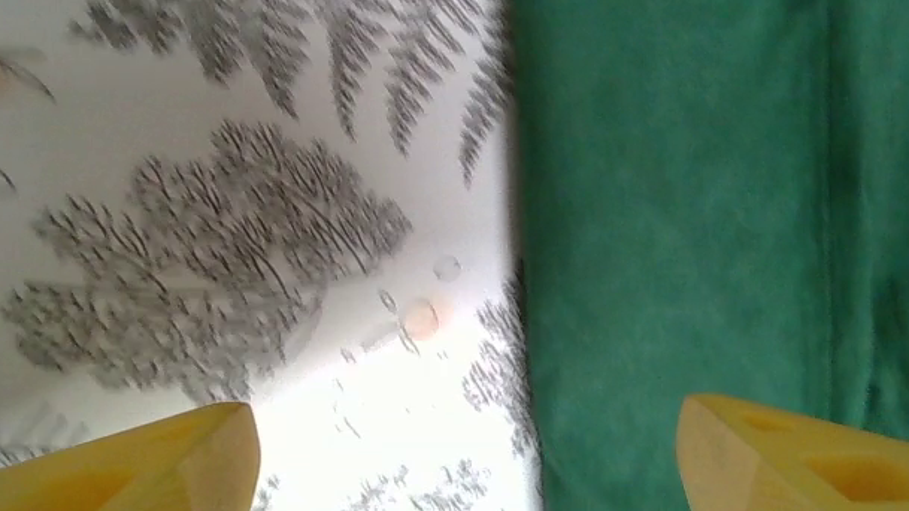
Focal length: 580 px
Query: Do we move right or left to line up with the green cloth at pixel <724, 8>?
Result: right
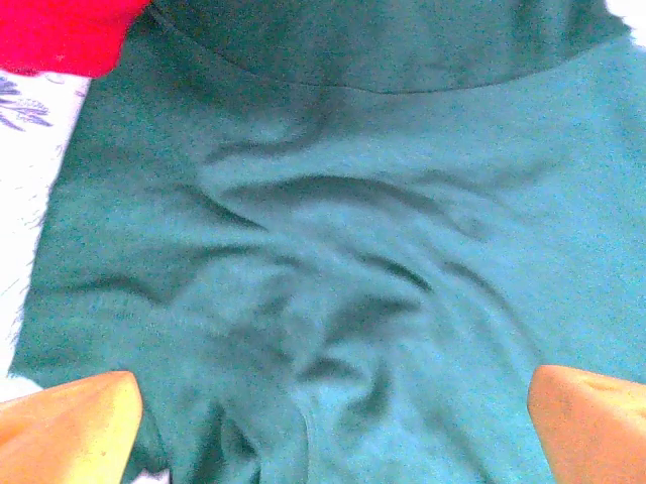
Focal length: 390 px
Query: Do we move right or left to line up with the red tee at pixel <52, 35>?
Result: left
